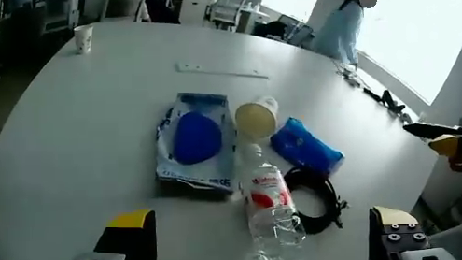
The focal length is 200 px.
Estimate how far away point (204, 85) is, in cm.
46.6
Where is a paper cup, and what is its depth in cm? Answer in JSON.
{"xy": [257, 115], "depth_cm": 34.9}
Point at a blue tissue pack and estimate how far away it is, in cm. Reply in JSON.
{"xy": [294, 143], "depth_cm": 37.3}
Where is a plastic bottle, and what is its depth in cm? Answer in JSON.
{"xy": [277, 230], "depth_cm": 18.6}
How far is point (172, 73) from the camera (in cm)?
46.4
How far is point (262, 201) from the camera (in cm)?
20.8
